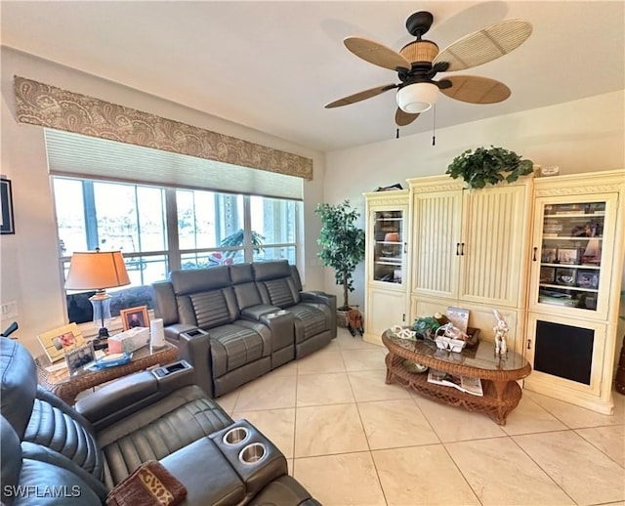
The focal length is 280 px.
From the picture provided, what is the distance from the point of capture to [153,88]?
2.42 m

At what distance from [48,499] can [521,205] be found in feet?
10.8

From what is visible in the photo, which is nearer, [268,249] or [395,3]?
[395,3]

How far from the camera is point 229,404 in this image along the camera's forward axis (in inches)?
94.9

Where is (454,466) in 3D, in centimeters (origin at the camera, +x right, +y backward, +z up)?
(90, -178, -136)

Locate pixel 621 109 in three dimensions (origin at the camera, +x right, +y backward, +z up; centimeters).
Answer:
(276, -249, 128)

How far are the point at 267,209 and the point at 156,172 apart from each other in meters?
1.61

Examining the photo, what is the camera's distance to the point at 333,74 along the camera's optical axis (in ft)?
7.20

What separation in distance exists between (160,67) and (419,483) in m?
3.33

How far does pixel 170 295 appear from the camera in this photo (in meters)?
2.75

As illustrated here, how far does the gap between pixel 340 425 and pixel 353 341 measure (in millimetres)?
1615

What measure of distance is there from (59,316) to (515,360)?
367 centimetres

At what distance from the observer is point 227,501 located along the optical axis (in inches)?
40.1

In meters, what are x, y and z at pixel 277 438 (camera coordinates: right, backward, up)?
(-0.25, -2.03, -1.34)

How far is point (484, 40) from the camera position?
1279 mm

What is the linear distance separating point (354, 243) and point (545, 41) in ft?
8.59

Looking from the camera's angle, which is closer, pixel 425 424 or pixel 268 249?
pixel 425 424

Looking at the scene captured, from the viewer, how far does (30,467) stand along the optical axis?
0.74 m

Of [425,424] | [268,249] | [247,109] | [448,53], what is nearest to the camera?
[448,53]

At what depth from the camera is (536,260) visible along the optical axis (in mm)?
2537

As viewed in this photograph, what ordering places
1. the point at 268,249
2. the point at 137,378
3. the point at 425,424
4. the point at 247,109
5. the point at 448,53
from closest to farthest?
1. the point at 448,53
2. the point at 137,378
3. the point at 425,424
4. the point at 247,109
5. the point at 268,249

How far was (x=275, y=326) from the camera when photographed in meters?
2.89

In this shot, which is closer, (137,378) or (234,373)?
(137,378)
